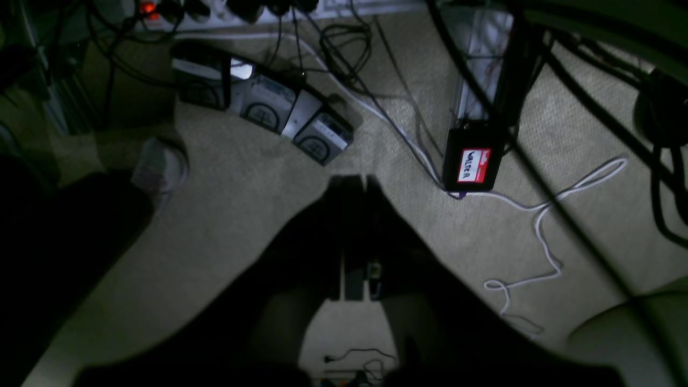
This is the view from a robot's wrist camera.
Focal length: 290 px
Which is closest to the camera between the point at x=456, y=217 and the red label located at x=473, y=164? The red label located at x=473, y=164.
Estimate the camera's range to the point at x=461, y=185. 574 mm.
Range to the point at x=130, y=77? 547 mm.
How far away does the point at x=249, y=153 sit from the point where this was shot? 608 mm.
